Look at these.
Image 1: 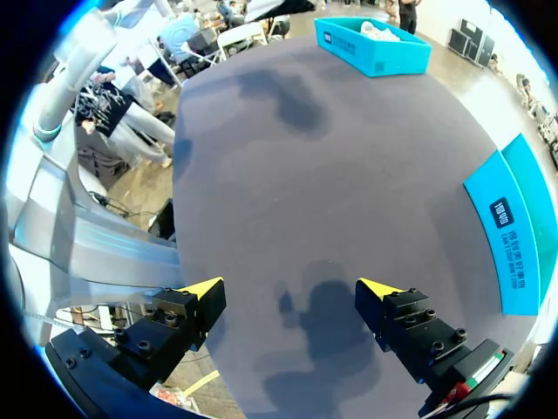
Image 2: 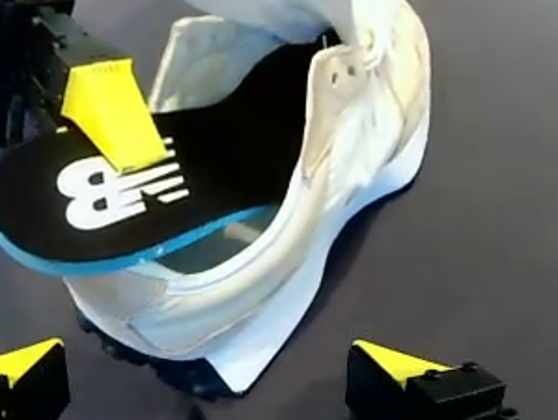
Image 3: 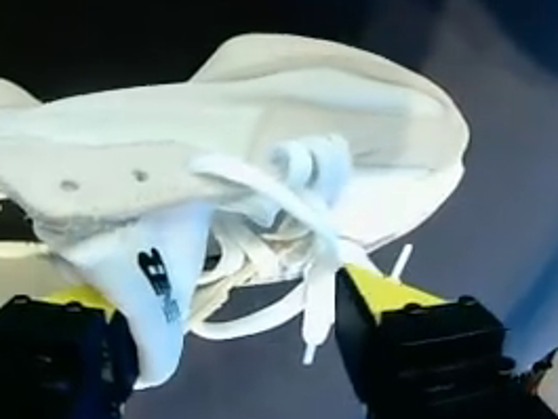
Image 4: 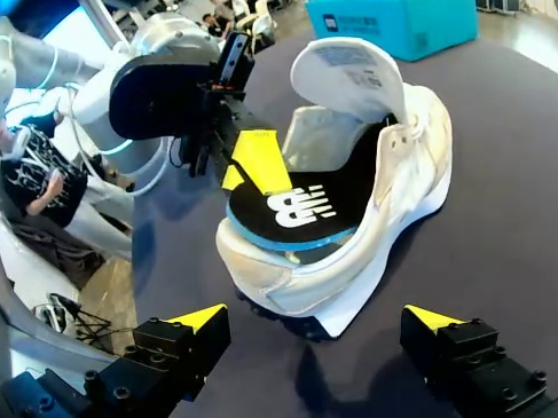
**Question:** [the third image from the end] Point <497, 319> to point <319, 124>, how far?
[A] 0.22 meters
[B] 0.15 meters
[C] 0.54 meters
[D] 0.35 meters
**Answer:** [B] 0.15 meters

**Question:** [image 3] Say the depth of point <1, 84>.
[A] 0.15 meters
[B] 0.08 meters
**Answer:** [A] 0.15 meters

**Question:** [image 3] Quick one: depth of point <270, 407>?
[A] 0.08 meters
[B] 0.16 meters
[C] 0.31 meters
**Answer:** [C] 0.31 meters

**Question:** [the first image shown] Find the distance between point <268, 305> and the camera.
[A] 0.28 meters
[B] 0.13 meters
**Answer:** [A] 0.28 meters

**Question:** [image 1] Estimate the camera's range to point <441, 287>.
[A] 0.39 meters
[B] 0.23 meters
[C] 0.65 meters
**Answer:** [B] 0.23 meters

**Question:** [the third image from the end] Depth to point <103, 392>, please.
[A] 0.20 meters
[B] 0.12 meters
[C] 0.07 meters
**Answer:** [A] 0.20 meters

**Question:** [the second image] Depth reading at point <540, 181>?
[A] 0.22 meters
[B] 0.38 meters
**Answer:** [A] 0.22 meters

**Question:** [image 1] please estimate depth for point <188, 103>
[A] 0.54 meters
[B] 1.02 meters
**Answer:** [A] 0.54 meters

